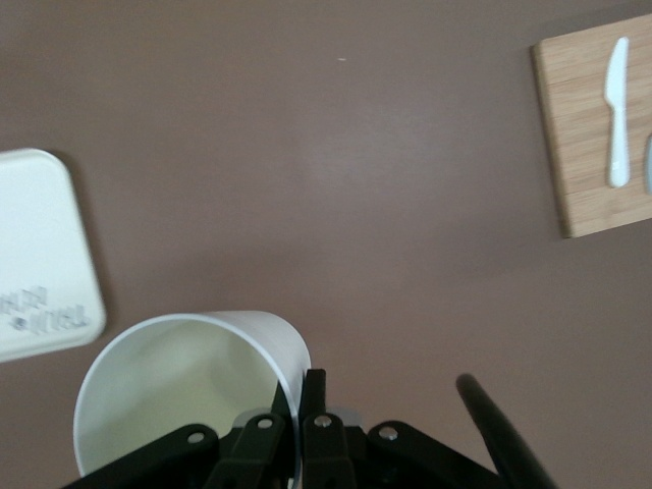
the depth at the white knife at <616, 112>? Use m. 0.47
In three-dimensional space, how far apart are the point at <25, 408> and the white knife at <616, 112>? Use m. 0.78
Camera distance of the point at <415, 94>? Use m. 0.46
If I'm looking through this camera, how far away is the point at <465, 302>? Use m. 0.49
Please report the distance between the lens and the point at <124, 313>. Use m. 0.46
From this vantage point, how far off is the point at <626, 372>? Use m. 0.52
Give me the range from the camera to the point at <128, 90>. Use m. 0.43
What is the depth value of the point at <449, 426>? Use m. 0.51
